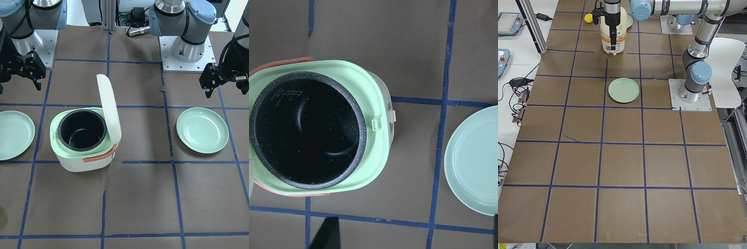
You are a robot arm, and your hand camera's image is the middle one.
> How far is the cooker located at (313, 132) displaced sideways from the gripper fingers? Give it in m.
0.142 metres left.
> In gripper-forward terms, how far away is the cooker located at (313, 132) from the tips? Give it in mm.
242 millimetres.
